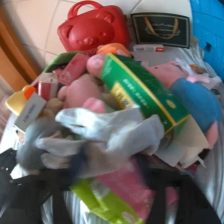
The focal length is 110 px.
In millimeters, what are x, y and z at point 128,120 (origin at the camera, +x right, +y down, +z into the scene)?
(16, 8, 101)

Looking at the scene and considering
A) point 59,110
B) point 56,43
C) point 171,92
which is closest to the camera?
point 171,92

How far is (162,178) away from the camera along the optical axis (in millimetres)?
60

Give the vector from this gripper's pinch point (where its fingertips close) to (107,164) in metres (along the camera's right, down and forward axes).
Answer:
(-0.001, 0.006, -0.035)

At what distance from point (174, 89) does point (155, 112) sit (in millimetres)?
77

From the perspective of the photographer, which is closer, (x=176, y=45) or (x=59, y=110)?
(x=59, y=110)

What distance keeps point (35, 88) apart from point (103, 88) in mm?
216

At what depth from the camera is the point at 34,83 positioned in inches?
22.20

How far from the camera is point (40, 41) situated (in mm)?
509

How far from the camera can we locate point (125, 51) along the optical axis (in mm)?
297

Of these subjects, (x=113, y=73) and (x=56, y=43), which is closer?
(x=113, y=73)

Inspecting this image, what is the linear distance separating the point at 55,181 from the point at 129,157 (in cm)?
6.8

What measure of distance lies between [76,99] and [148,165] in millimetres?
140

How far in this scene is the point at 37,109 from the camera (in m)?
0.161

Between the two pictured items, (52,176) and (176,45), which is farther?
(176,45)

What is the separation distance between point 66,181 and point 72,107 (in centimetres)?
12.7

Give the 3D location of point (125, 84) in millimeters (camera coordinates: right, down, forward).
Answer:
(18, -37, 138)

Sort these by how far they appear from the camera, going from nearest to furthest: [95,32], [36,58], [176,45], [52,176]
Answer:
[52,176] < [95,32] < [176,45] < [36,58]

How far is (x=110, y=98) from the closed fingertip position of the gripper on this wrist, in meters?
0.073

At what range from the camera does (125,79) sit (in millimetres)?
137

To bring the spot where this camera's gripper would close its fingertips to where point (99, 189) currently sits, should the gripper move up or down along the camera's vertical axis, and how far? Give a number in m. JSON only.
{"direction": "down", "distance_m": 0.053}

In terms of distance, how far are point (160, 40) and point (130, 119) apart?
19.08 inches

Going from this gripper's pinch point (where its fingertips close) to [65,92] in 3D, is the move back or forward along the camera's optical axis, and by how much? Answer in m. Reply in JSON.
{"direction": "forward", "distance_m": 0.059}

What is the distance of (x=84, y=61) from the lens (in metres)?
0.271

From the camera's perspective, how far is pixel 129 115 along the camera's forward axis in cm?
10.1

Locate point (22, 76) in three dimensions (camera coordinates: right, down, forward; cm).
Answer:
(-71.9, -29.7, 59.1)

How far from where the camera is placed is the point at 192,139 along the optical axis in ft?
0.347
